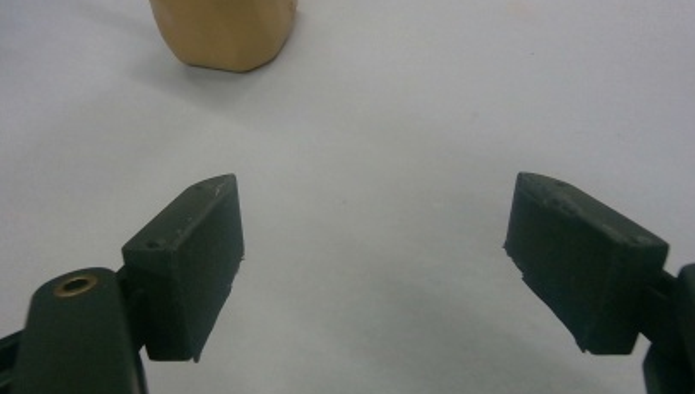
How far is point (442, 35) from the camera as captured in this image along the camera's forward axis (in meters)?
0.225

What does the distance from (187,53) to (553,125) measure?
0.199 metres

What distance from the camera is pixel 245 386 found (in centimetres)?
13.1

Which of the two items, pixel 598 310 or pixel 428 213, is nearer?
pixel 598 310

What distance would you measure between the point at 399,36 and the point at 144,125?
0.156 m

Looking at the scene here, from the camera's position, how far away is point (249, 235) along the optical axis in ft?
0.534

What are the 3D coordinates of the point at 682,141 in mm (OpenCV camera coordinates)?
(158, -26, 174)

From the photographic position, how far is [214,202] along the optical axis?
85mm

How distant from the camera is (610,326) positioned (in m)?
0.069

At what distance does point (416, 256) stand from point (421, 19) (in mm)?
159

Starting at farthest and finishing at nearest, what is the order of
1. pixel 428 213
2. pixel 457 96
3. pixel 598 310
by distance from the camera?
pixel 457 96 > pixel 428 213 > pixel 598 310

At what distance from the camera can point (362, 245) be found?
0.157 meters

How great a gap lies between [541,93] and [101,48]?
0.268 meters

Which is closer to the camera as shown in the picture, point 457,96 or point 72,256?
point 72,256

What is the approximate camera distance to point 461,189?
16.8 cm

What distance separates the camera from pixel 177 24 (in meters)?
0.190

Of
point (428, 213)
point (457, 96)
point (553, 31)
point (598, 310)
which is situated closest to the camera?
point (598, 310)

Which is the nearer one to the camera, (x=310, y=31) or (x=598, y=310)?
(x=598, y=310)

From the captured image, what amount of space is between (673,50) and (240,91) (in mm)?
243

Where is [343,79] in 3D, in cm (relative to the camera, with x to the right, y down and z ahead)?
(-0.2, -6.6, 21.0)

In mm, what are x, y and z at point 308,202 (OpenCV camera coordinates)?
(-17, 3, 169)

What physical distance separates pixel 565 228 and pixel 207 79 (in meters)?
0.204

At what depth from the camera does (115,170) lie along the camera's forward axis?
0.613 feet
